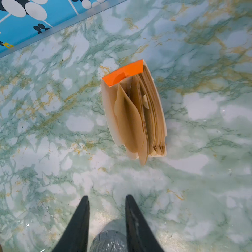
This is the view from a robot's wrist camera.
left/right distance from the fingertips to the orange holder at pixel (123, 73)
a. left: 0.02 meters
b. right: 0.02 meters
b.

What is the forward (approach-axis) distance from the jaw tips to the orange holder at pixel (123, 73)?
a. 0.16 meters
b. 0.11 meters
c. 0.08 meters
b.

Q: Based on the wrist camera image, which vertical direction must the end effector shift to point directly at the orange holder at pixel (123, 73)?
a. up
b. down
a.

